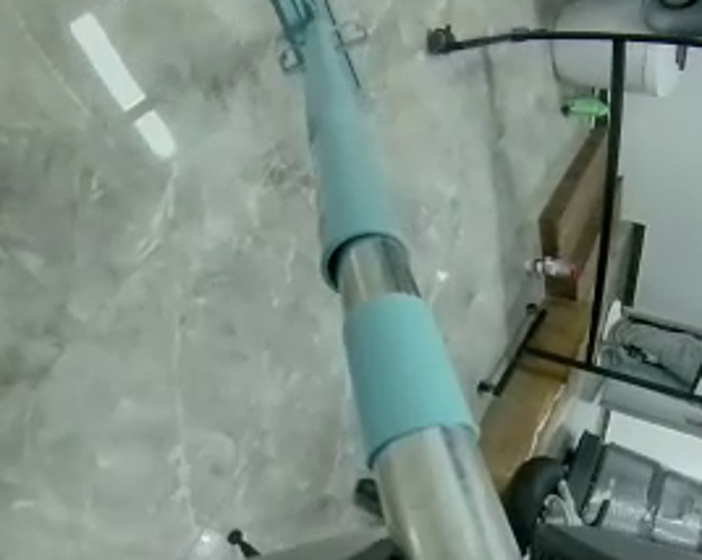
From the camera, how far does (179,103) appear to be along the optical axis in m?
0.555

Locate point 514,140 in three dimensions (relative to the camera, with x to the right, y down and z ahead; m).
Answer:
(0.553, -0.520, 1.309)

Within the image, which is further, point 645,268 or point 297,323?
point 645,268

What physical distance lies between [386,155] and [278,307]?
399 millimetres

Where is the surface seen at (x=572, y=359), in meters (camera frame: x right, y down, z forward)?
(0.900, 0.321, 1.425)

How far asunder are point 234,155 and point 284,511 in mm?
718

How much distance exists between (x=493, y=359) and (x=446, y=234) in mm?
715

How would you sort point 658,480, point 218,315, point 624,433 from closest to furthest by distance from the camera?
point 218,315 < point 658,480 < point 624,433

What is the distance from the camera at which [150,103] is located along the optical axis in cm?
52.7

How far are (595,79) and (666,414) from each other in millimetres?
2740

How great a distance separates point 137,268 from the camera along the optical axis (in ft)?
1.830

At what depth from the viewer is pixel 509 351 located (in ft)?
5.354

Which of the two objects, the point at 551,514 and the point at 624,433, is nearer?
the point at 551,514

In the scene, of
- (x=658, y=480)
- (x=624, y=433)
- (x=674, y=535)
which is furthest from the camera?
(x=624, y=433)

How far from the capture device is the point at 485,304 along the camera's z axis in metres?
1.384

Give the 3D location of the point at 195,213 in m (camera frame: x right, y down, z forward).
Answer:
(-0.230, -0.099, 0.606)

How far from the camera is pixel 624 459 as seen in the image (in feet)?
6.249

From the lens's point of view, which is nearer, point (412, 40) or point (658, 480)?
point (412, 40)

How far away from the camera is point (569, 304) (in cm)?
177.0

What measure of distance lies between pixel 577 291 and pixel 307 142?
1.561 meters

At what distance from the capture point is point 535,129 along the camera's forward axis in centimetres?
141.7

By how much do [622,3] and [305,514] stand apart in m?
2.083

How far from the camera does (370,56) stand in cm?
77.3
